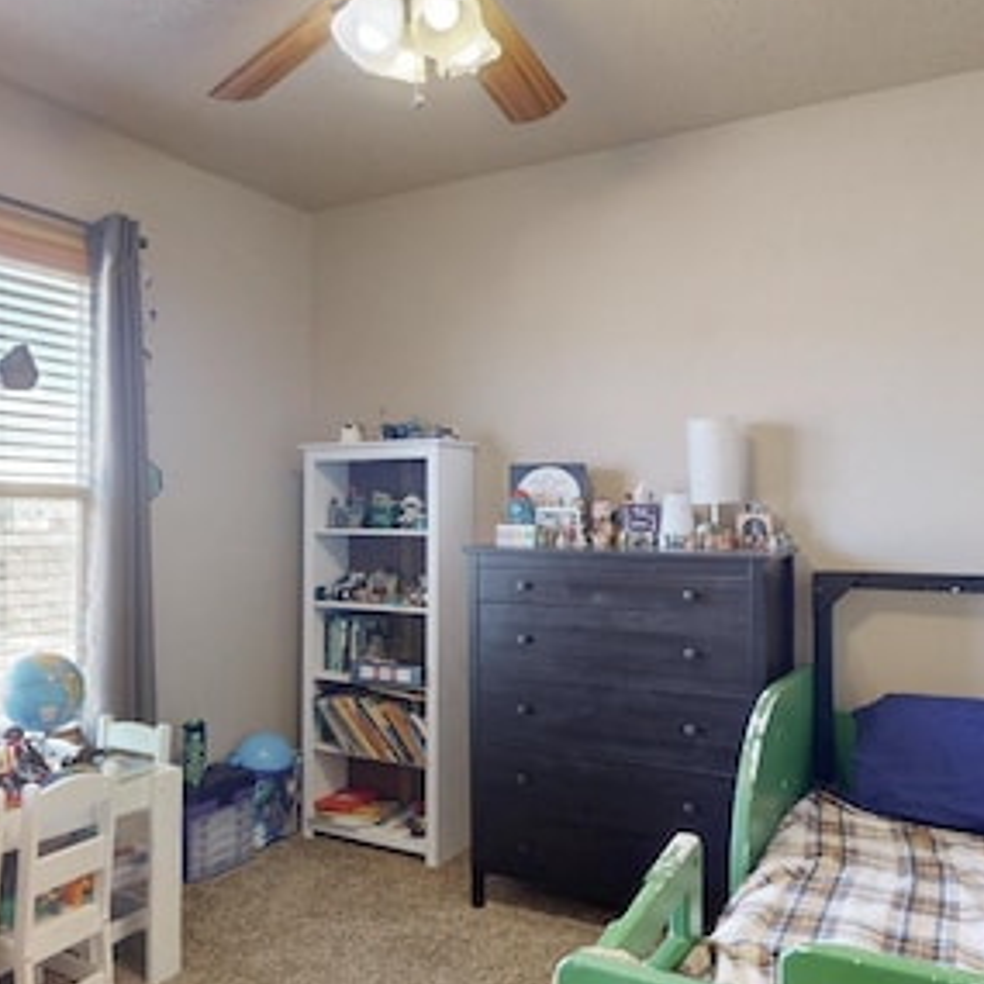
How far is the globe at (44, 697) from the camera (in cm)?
253.9
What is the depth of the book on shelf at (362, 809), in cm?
354.7
